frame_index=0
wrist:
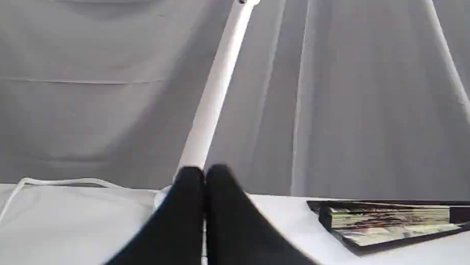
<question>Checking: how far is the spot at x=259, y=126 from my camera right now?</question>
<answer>~1.50 m.</answer>
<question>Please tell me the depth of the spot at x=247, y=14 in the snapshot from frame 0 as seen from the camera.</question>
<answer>~0.53 m.</answer>
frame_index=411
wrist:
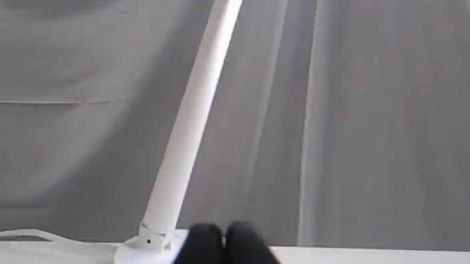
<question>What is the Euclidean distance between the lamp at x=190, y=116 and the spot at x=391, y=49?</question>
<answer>~0.98 m.</answer>
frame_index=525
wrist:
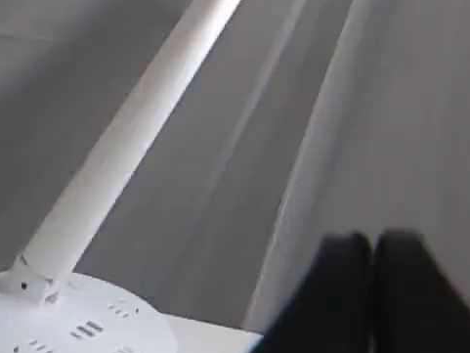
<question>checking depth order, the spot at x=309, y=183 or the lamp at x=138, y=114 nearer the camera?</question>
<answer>The lamp at x=138, y=114.</answer>
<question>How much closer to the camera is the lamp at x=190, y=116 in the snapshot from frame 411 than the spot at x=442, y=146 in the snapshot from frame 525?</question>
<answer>0.93 m.</answer>
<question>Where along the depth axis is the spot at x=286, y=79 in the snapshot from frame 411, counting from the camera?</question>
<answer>~1.47 m.</answer>
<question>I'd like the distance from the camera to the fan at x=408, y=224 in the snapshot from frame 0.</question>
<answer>~0.70 m.</answer>
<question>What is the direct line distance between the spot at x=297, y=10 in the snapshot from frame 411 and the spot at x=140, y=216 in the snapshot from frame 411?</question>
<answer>~0.61 m.</answer>
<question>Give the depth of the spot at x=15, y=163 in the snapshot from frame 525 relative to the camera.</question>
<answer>~1.38 m.</answer>
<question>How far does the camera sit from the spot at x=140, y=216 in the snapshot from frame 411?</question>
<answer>~1.39 m.</answer>
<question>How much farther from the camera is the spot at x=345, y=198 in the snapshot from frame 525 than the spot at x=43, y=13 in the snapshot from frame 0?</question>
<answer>0.27 m.</answer>
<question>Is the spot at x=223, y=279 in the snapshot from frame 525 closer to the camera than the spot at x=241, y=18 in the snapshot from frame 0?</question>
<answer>Nope.</answer>
